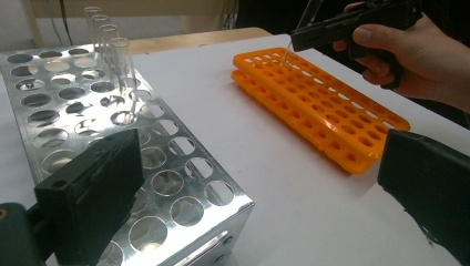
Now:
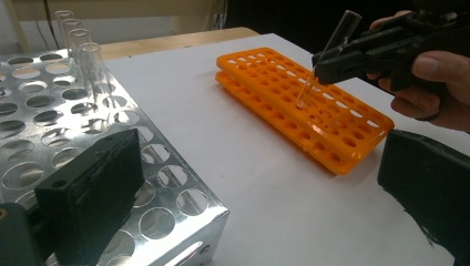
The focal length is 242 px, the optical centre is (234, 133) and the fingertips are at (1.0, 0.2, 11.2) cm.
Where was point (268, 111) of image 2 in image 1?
[284, 110]
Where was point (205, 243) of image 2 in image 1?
[229, 233]
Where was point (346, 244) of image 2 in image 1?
[361, 242]
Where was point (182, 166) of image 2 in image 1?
[207, 159]
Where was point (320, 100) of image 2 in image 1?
[336, 100]
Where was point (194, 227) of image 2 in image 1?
[221, 217]
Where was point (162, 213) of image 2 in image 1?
[186, 203]
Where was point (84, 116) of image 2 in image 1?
[112, 109]
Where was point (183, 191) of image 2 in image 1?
[209, 182]
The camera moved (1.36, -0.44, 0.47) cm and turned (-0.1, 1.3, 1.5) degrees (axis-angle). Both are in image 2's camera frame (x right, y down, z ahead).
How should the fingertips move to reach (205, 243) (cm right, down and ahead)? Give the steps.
Match in image 1: (229, 233)
Lens distortion: small
Corrected for the turn = (229, 233) rotated by (0.1, -1.3, -1.5) degrees = (226, 233)
Disparity in x = 226 - 205 = 21 px
Pixels from centre = 226 - 234 = -8 px
Depth = (focal length × move right - pixels from centre × move ahead) / disparity = (242 × 1.36 - (-8) × 0.47) / 21 = (329.12 - (-3.76)) / 21 = 332.88 / 21 = 15.9 cm
Right of the camera = (x - centre x) × depth / focal length = (205 - 234) × 15.9 / 242 = -1.9 cm
Down from the camera = (y - centre y) × depth / focal length = (243 - 133) × 15.9 / 242 = 7.2 cm
Offset = (right, down, depth) - fingertips = (-1.9, 7.2, 15.9) - (1.0, 0.2, 11.2) = (-2.9, 7.0, 4.7) cm
Between the fingers? no
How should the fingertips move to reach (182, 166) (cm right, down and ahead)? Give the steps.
Match in image 1: (207, 159)
Lens distortion: small
Corrected for the turn = (207, 159) rotated by (0.1, -1.3, -1.5) degrees = (202, 159)
Disparity in x = 202 - 182 = 20 px
Pixels from centre = 202 - 234 = -32 px
Depth = (focal length × move right - pixels from centre × move ahead) / disparity = (242 × 1.36 - (-32) × 0.47) / 20 = (329.12 - (-15.04)) / 20 = 344.16 / 20 = 17.2 cm
Right of the camera = (x - centre x) × depth / focal length = (182 - 234) × 17.2 / 242 = -3.7 cm
Down from the camera = (y - centre y) × depth / focal length = (166 - 133) × 17.2 / 242 = 2.3 cm
Offset = (right, down, depth) - fingertips = (-3.7, 2.3, 17.2) - (1.0, 0.2, 11.2) = (-4.7, 2.1, 6.0) cm
Between the fingers? no
